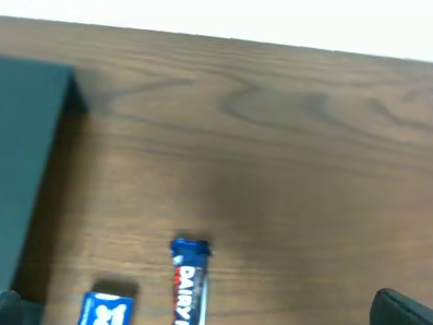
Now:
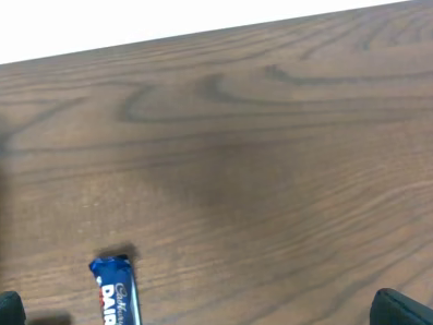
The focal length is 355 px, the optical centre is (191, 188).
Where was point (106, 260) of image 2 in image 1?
[188, 241]
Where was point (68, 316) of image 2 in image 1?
[135, 285]
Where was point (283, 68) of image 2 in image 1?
[385, 104]
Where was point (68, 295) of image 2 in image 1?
[140, 264]
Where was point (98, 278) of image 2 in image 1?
[178, 257]
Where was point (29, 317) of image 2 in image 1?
[99, 277]
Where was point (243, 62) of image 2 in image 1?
[349, 88]
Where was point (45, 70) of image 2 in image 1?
[158, 43]
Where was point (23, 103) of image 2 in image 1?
[131, 69]
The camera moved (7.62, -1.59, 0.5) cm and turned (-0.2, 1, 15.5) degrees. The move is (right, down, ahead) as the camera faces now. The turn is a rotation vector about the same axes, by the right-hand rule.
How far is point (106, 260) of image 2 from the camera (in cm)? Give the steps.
Match in image 1: (188, 241)
Lens distortion: small
Corrected for the turn = (188, 241) rotated by (0.2, -1, -15.5) degrees = (196, 239)
Shift in x = 196 − 106 = 90 px
Pixels from centre = 196 − 191 = 5 px
Depth = (focal length × move right − pixels from centre × move ahead) ÷ shift = (355 × 7.62 − 5 × 0.5) ÷ 90 = (2705.1 − 2.5) ÷ 90 = 2702.6 ÷ 90 = 30.0 cm
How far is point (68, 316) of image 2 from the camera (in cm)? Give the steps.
Match in image 1: (135, 285)
Lens distortion: small
Corrected for the turn = (135, 285) rotated by (0.2, -1, -15.5) degrees = (157, 296)
Shift in x = 157 − 68 = 89 px
Pixels from centre = 157 − 191 = -34 px
Depth = (focal length × move right − pixels from centre × move ahead) ÷ shift = (355 × 7.62 − (-34) × 0.5) ÷ 89 = (2705.1 − (-17)) ÷ 89 = 2722.1 ÷ 89 = 30.6 cm
